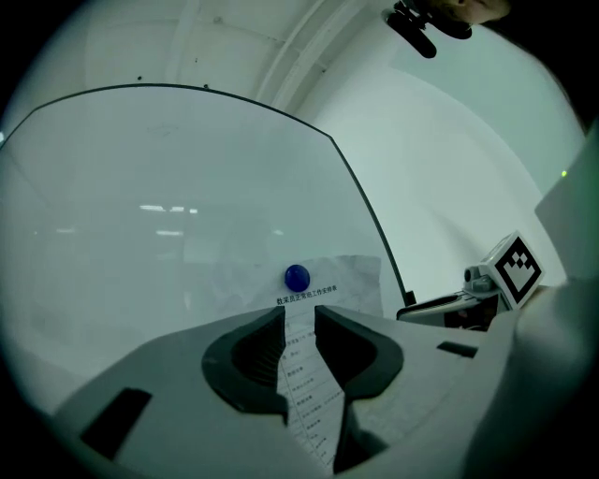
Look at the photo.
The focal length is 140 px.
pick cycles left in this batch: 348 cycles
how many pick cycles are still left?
348 cycles
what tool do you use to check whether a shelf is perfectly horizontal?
a spirit level
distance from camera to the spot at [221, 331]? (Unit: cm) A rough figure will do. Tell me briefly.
Maybe 7 centimetres.
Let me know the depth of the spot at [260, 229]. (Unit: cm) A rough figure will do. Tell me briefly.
16 centimetres from the camera.
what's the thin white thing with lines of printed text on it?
it's a sheet of paper.
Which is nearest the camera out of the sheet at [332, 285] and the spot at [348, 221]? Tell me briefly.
The sheet at [332, 285] is the nearer one.
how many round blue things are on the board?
there is just one.
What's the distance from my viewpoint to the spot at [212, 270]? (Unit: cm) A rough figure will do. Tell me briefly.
It's 11 centimetres away.
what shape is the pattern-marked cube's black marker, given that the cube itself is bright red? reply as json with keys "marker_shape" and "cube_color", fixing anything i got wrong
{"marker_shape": "square", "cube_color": "white, not red"}
